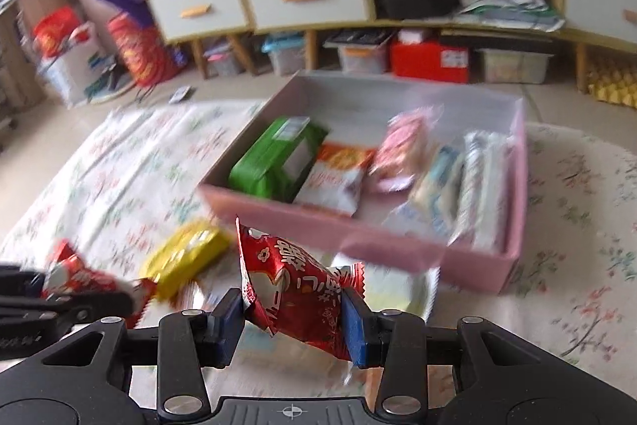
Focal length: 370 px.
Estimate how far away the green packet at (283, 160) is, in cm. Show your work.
True size ≈ 5.5 cm
Endpoints: (254, 143), (307, 175)
Size in the image = √((307 − 254)² + (175 − 143)²) = 62 px
Depth = focal length × true size / size in the image = 370 × 5.5 / 62 = 32.8 cm
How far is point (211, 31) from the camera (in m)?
1.16
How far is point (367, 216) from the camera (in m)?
0.30
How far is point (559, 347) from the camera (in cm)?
18.9
